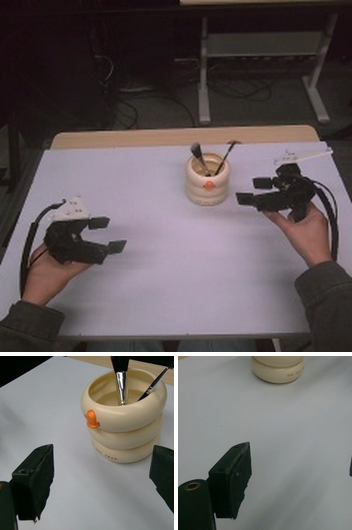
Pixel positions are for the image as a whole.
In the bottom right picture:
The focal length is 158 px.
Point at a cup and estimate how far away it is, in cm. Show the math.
Position in the image: (278, 368)
Edges: (252, 369), (303, 369)
Apparent span = 303 - 252 = 51 px
Physical span: about 9.4 cm
Distance = focal length * physical span / apparent span = 158 * 9.4 / 51 = 29.1 cm
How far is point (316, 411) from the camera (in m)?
0.27
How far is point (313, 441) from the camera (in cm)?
23.0
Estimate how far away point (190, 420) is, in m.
0.23
